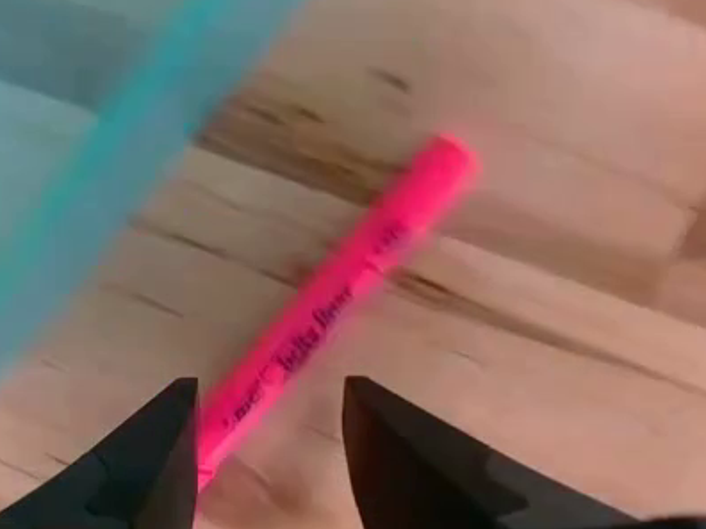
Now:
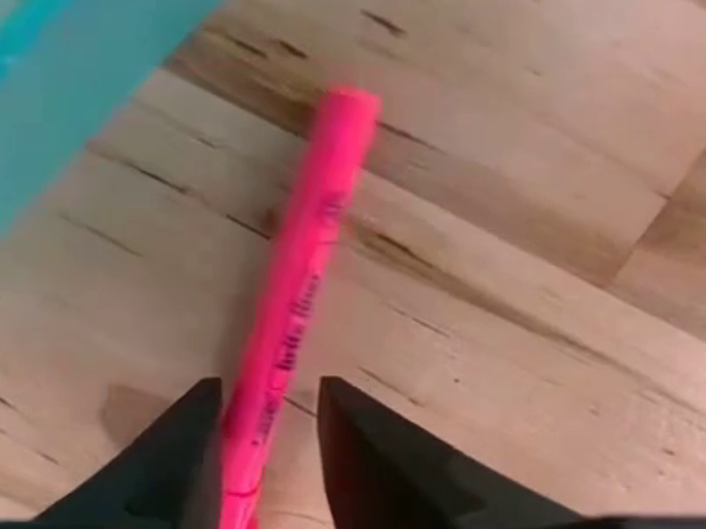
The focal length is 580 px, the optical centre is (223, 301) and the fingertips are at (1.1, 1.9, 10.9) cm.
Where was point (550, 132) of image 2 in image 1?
[566, 161]
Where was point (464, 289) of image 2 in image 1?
[498, 318]
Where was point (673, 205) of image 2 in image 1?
[703, 216]
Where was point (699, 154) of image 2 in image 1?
out of view
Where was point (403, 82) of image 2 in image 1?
[411, 132]
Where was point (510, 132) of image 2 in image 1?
[528, 166]
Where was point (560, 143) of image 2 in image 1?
[578, 170]
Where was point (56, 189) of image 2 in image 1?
[103, 261]
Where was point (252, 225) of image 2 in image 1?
[282, 276]
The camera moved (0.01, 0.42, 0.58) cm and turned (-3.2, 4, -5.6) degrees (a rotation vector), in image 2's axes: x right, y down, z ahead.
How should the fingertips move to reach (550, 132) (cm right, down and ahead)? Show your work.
Match in image 1: (566, 161)
Lens distortion: small
Without the rotation = (566, 161) rotated by (3.2, -4, 5.6) degrees = (531, 164)
Disparity in y = 164 - 132 = 32 px
Pixels from centre = 164 - 301 = -137 px
Depth = (focal length * move down - pixels from centre * move ahead) / disparity = (580 * 0.42 - (-137) * 0.58) / 32 = (243.6 - (-79.46)) / 32 = 323.06 / 32 = 10.1 cm
Right of the camera = (x - centre x) * depth / focal length = (550 - 223) * 10.1 / 580 = 5.7 cm
Down from the camera = (y - centre y) * depth / focal length = (132 - 301) * 10.1 / 580 = -2.9 cm
From the fingertips = (right, down, depth) - fingertips = (5.7, -2.9, 10.1) - (1.1, 1.9, 10.9) = (4.6, -4.8, -0.8) cm
Between the fingers? no
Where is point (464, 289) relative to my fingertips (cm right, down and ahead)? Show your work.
Match in image 1: (498, 318)
Lens distortion: small
Without the rotation = (498, 318) rotated by (3.2, -4, 5.6) degrees = (448, 310)
Disparity in y = 310 - 289 = 21 px
Pixels from centre = 310 - 301 = 9 px
Depth = (focal length * move down - pixels from centre * move ahead) / disparity = (580 * 0.42 - 9 * 0.58) / 21 = (243.6 - 5.22) / 21 = 238.38 / 21 = 11.4 cm
Right of the camera = (x - centre x) * depth / focal length = (464 - 223) * 11.4 / 580 = 4.7 cm
Down from the camera = (y - centre y) * depth / focal length = (289 - 301) * 11.4 / 580 = -0.2 cm
From the fingertips = (right, down, depth) - fingertips = (4.7, -0.2, 11.4) - (1.1, 1.9, 10.9) = (3.6, -2.1, 0.5) cm
Between the fingers? maybe
